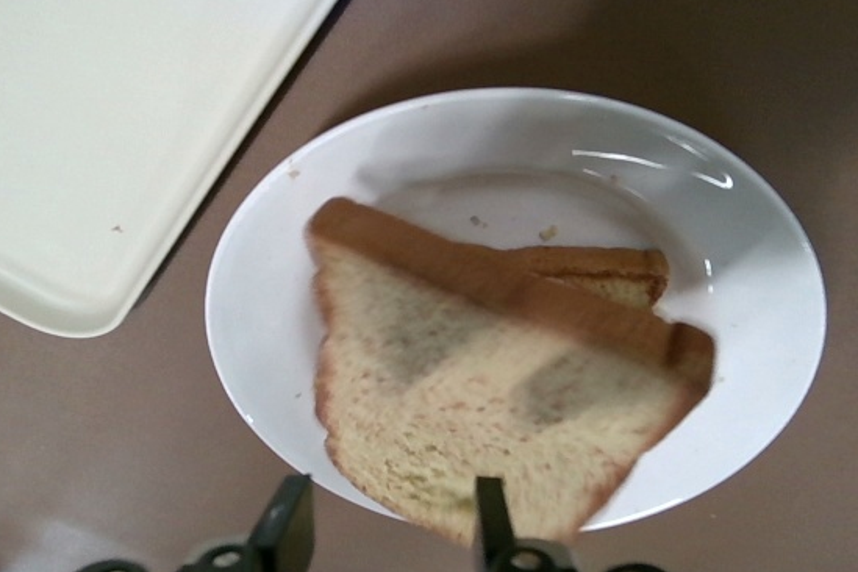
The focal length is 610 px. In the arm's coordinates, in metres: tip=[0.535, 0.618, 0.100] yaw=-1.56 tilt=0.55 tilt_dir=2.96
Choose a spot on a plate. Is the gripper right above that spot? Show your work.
Plate: at (715, 227)
Going straight down, the gripper lands at: (419, 384)
Error right in the picture ~ 0.091 m
Error up in the picture ~ 0.049 m
Picture right, in the arm's axes = (cos(yaw), sin(yaw)) = (cos(-1.56), sin(-1.56)) = (0.011, -1.000)
Picture up, in the arm's axes = (-sin(yaw), cos(yaw)) = (1.000, 0.011)
Move = error right * picture right + error up * picture up = 0.091 * (0.011, -1.000) + 0.049 * (1.000, 0.011) = (0.050, -0.090) m
New position = tip + move = (0.535, 0.618) + (0.050, -0.090) = (0.585, 0.528) m
Distance to move = sqrt(0.050**2 + (-0.090)**2) = 0.103 m
Lined up (within 0.02 m)? 0.103 >= 0.02, so no
